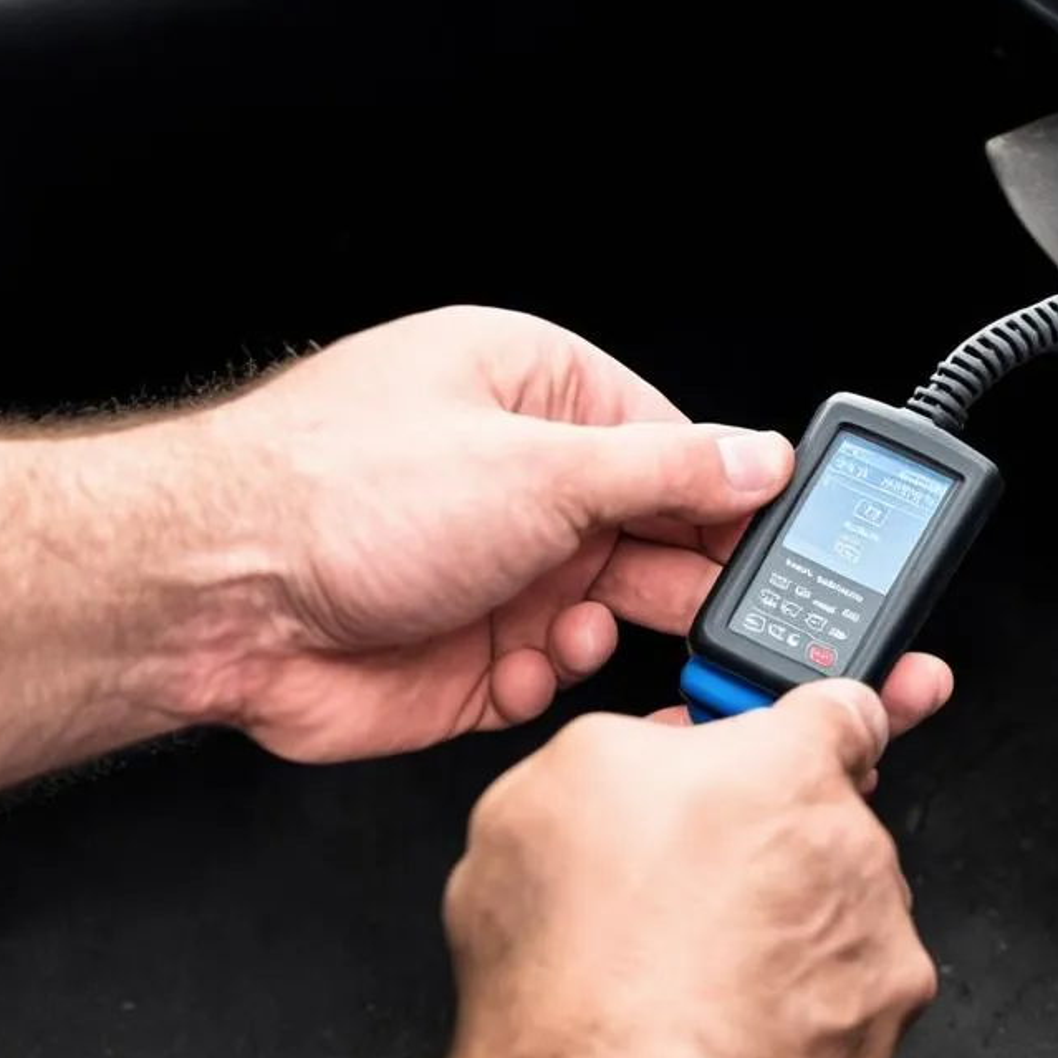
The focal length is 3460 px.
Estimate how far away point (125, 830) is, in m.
1.111
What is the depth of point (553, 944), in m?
0.705
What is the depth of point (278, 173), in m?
1.102
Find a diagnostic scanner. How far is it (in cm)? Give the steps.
Pixel: (840, 558)
Opposite edges: (697, 719), (949, 434)
Span in the image = √((949 - 697)² + (719 - 434)²) = 380 px
Physical span ≈ 9.0 cm
Distance from the camera = focal length · physical span / span in the image = 3460 · 9.0 / 380 = 81.9 cm
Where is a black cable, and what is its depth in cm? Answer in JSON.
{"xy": [1005, 353], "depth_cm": 86.8}
